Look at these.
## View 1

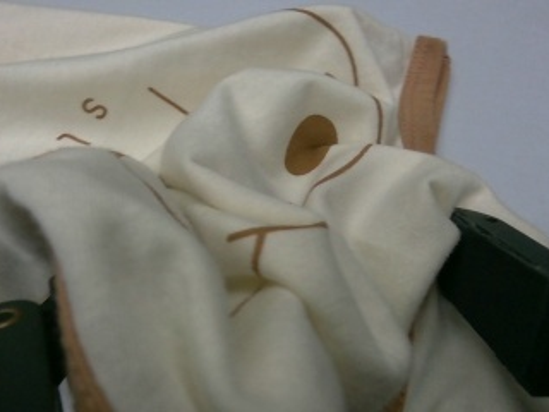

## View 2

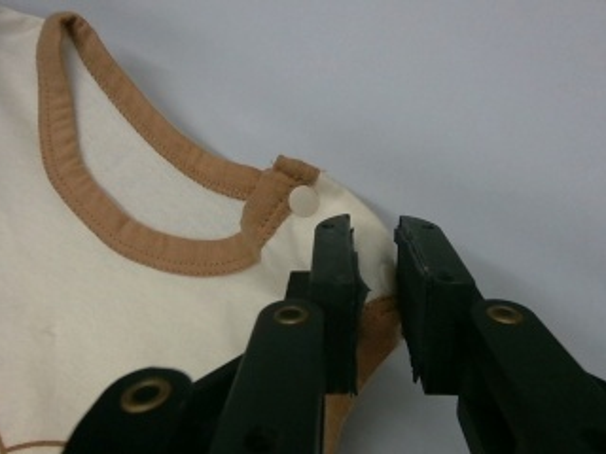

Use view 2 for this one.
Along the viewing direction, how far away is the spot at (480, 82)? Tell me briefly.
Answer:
16.8 centimeters, roughly.
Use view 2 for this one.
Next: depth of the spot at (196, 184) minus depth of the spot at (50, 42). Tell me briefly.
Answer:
About -2.9 centimeters.
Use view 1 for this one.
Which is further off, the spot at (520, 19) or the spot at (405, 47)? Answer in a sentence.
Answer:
The spot at (520, 19) is further.
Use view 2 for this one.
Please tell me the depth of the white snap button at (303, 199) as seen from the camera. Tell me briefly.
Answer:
Somewhere near 11.4 centimeters.
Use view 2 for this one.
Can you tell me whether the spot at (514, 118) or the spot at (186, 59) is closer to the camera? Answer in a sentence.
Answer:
That would be the spot at (514, 118).
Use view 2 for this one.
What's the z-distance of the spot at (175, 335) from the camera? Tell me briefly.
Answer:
Around 13.9 centimeters.
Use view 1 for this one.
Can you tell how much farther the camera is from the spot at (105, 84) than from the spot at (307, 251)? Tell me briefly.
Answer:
Approximately 3.9 centimeters.
